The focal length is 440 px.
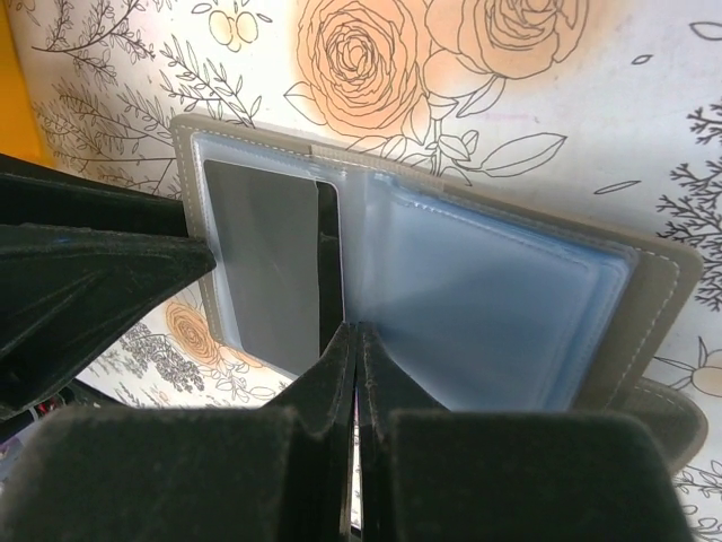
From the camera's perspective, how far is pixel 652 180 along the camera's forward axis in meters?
0.10

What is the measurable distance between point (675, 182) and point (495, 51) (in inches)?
1.88

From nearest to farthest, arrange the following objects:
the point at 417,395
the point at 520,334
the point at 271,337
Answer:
the point at 417,395 < the point at 520,334 < the point at 271,337

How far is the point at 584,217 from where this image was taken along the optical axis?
0.344ft

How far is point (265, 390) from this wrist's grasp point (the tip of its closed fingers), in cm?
9.4

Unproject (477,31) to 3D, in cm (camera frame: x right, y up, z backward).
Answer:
(2.6, 5.5, -9.8)

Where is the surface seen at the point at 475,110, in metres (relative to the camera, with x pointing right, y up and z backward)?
(0.027, 0.040, -0.106)

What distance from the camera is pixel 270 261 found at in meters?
0.16

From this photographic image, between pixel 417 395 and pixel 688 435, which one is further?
pixel 688 435

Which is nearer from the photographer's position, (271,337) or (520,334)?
(520,334)

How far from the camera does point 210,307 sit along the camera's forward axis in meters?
0.19

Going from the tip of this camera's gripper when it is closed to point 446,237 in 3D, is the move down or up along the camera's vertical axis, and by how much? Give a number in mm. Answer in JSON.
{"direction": "up", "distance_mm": 30}

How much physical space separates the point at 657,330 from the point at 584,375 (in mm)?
20

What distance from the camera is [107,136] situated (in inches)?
7.39

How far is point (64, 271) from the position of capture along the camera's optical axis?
0.442 feet

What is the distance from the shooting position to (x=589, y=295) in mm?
101

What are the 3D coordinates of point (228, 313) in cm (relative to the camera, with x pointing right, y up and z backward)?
(-5.6, -1.6, -18.5)

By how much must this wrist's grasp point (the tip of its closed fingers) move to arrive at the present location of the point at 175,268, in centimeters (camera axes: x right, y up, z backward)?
(-6.5, 2.2, -0.9)

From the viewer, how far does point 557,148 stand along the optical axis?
101mm

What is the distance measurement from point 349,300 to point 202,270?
6.0cm

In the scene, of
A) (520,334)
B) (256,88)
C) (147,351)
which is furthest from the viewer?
(147,351)

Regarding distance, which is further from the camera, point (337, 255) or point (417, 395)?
point (337, 255)

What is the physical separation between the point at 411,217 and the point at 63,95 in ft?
0.56

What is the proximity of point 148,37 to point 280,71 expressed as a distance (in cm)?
5.7

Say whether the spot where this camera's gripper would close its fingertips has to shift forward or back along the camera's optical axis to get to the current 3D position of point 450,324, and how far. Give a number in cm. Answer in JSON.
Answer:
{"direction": "back", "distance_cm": 2.2}

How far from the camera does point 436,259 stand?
0.398 feet

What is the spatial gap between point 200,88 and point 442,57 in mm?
86
